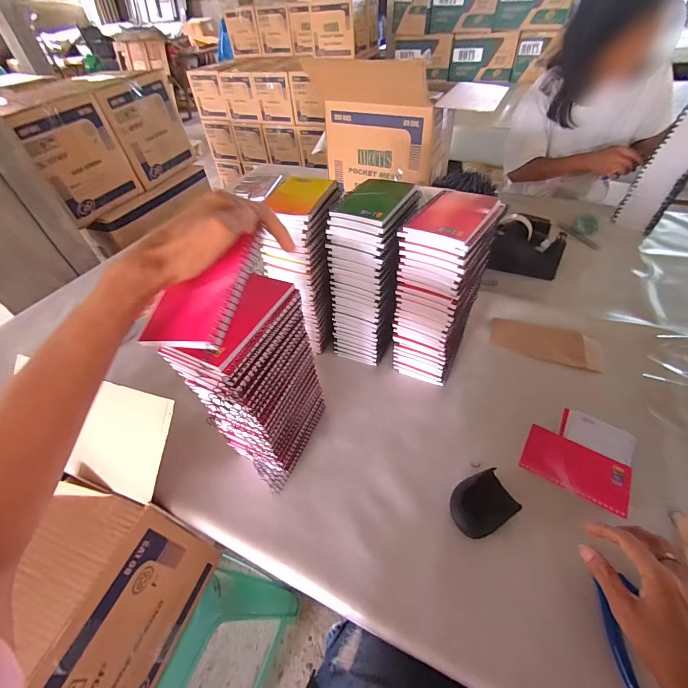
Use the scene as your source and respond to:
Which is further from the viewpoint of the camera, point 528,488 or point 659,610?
point 528,488

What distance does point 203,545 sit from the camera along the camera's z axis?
0.556 m

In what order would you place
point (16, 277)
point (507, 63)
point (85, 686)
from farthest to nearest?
point (507, 63) > point (16, 277) > point (85, 686)

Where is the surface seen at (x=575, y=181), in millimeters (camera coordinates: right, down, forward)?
(717, -504, 1031)

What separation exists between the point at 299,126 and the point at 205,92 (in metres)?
0.575

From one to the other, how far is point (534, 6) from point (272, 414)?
2.529 meters

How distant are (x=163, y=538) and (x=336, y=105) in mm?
989

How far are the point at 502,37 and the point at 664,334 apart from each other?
216.0 centimetres

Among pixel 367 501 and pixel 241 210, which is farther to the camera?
pixel 367 501

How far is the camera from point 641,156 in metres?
0.883

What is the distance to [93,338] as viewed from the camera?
0.229 m

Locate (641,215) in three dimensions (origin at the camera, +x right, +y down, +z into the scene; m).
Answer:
(0.754, -0.325, 0.844)

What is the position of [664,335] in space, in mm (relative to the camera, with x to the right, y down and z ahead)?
(571, -15, 594)

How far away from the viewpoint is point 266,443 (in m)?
0.417

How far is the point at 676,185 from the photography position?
78.4 cm

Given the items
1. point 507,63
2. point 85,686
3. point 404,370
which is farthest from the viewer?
point 507,63

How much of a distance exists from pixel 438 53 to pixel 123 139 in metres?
2.027

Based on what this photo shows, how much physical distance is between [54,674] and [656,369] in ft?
3.007

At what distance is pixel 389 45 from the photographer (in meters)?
2.203

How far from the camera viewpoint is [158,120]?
105.2cm

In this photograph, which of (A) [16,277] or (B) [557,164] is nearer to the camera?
(A) [16,277]

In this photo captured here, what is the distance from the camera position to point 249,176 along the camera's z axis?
3.923 feet

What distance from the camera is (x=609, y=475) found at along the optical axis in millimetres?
452
